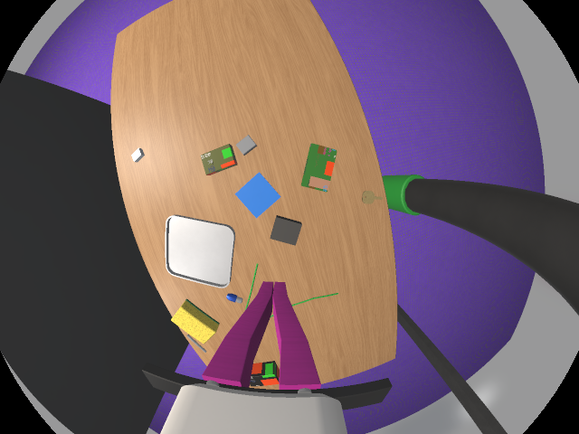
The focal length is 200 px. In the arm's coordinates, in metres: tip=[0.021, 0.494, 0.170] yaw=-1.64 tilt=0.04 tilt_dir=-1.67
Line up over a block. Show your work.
Block: pixel (286, 230)
Where the gripper would land: (277, 229)
Error right in the image ~ 0.016 m
Error up in the image ~ -0.001 m
Image right, in the arm's axes = (cos(yaw), sin(yaw)) = (cos(-1.64), sin(-1.64)) = (-0.069, -0.998)
Image up, in the arm's axes = (-sin(yaw), cos(yaw)) = (0.998, -0.069)
Move = error right * image right + error up * image up = 0.016 * (-0.069, -0.998) + (-0.001) * (0.998, -0.069) = (-0.002, -0.016) m
Goal = tip + move = (0.021, 0.494) + (-0.002, -0.016) = (0.019, 0.478) m
Distance to move = sqrt((-0.002)**2 + (-0.016)**2) = 0.016 m
Lined up to begin with (within 0.02 m)? 0.016 < 0.02, so yes
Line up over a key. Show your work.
Key: pixel (369, 197)
Where the gripper would land: (277, 229)
Error right in the image ~ 0.184 m
Error up in the image ~ 0.062 m
Image right, in the arm's axes = (cos(yaw), sin(yaw)) = (cos(-1.64), sin(-1.64)) = (-0.069, -0.998)
Image up, in the arm's axes = (-sin(yaw), cos(yaw)) = (0.998, -0.069)
Move = error right * image right + error up * image up = 0.184 * (-0.069, -0.998) + 0.062 * (0.998, -0.069) = (0.049, -0.188) m
Goal = tip + move = (0.021, 0.494) + (0.049, -0.188) = (0.070, 0.306) m
Distance to move = sqrt(0.049**2 + (-0.188)**2) = 0.194 m
Lined up to begin with (within 0.02 m)? 0.194 >= 0.02, so no
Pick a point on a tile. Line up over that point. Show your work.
Tile: pixel (258, 194)
Where the gripper would land: (277, 229)
Error right in the image ~ -0.037 m
Error up in the image ~ 0.062 m
Image right, in the arm's axes = (cos(yaw), sin(yaw)) = (cos(-1.64), sin(-1.64)) = (-0.069, -0.998)
Image up, in the arm's axes = (-sin(yaw), cos(yaw)) = (0.998, -0.069)
Move = error right * image right + error up * image up = -0.037 * (-0.069, -0.998) + 0.062 * (0.998, -0.069) = (0.064, 0.033) m
Goal = tip + move = (0.021, 0.494) + (0.064, 0.033) = (0.085, 0.527) m
Distance to move = sqrt(0.064**2 + 0.033**2) = 0.072 m
Lined up to begin with (within 0.02 m)? 0.072 >= 0.02, so no
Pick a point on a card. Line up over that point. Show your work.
Card: pixel (318, 167)
Where the gripper would land: (277, 229)
Error right in the image ~ 0.076 m
Error up in the image ~ 0.116 m
Image right, in the arm's axes = (cos(yaw), sin(yaw)) = (cos(-1.64), sin(-1.64)) = (-0.069, -0.998)
Image up, in the arm's axes = (-sin(yaw), cos(yaw)) = (0.998, -0.069)
Move = error right * image right + error up * image up = 0.076 * (-0.069, -0.998) + 0.116 * (0.998, -0.069) = (0.111, -0.084) m
Goal = tip + move = (0.021, 0.494) + (0.111, -0.084) = (0.132, 0.410) m
Distance to move = sqrt(0.111**2 + (-0.084)**2) = 0.139 m
Lined up to begin with (within 0.02 m)? 0.139 >= 0.02, so no
